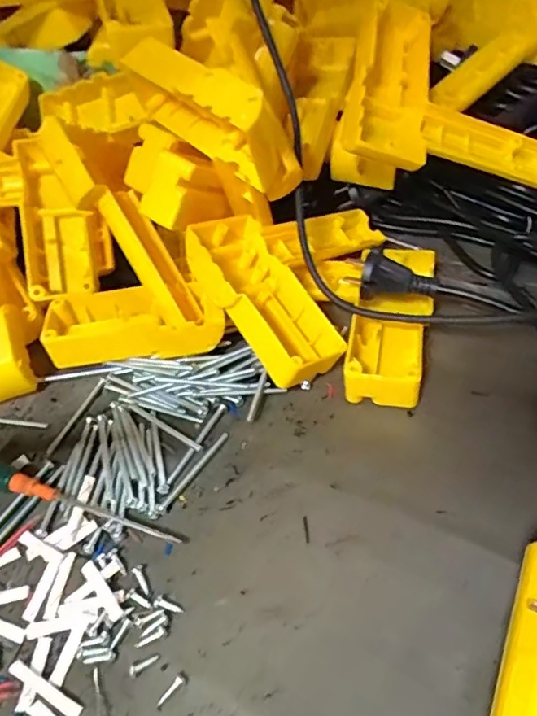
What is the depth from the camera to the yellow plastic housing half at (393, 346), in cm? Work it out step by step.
Edge pixels: (403, 250), (378, 406)
Real size parallel to the image plane ≈ 10.0 cm
Size in pixels = sqrt((403 - 378)^2 + (406 - 250)^2) = 158 px
Focal length ≈ 550 px
Depth = focal length * real size / size in pixels = 550 * 10.0 / 158 = 34.8 cm
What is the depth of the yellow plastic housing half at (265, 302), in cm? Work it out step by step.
Edge pixels: (202, 223), (316, 377)
Real size parallel to the image plane ≈ 11.8 cm
Size in pixels = sqrt((316 - 202)^2 + (377 - 223)^2) = 192 px
Depth = focal length * real size / size in pixels = 550 * 11.8 / 192 = 33.8 cm
